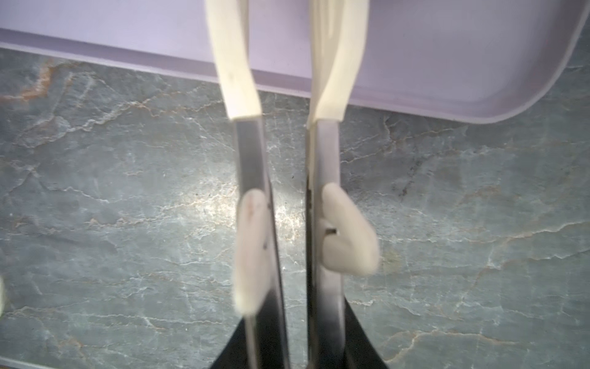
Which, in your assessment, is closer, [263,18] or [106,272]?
[263,18]

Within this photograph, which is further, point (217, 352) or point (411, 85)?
point (217, 352)

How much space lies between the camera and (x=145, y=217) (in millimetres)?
157

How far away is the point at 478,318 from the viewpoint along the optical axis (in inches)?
6.40

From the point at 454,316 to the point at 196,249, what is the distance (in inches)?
8.24

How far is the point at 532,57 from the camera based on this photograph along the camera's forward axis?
10.9 centimetres

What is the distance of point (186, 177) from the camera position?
146 millimetres

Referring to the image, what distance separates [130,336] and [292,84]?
0.833 ft

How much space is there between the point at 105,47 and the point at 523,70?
0.782 ft

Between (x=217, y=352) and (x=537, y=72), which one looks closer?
(x=537, y=72)

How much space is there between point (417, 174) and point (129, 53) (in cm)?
18.7

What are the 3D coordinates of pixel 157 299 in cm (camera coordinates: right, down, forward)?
(-12.2, 9.8, 17.8)

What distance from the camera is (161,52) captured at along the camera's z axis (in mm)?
120

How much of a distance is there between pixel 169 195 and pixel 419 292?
0.658ft

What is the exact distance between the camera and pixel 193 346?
19.0 cm

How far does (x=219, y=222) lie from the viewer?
15.4cm

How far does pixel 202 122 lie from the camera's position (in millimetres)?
135

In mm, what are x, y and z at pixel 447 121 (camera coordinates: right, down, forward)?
(91, -32, 126)

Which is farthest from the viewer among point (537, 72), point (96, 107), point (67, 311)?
point (67, 311)

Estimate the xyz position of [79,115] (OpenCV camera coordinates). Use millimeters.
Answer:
(-148, -39, 140)

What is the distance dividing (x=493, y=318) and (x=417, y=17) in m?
0.210

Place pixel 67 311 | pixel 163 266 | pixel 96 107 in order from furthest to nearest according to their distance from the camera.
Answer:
pixel 67 311 → pixel 163 266 → pixel 96 107

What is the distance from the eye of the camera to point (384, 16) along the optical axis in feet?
0.363
